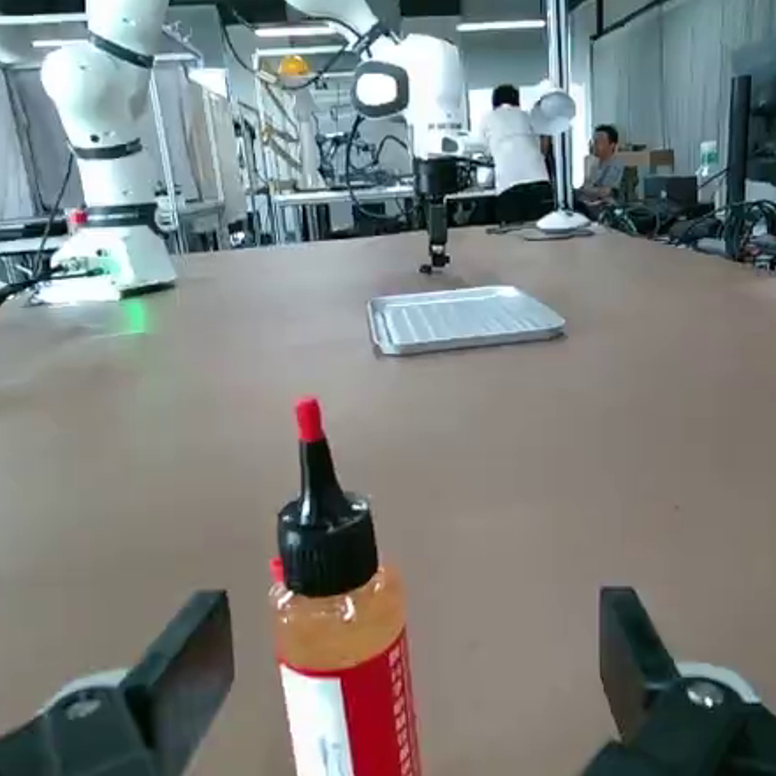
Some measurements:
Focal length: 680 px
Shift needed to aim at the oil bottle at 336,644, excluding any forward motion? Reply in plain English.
Roughly 1.9 centimetres to the left and 1.0 centimetres down.
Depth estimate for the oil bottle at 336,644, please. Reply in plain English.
15.3 centimetres, roughly.
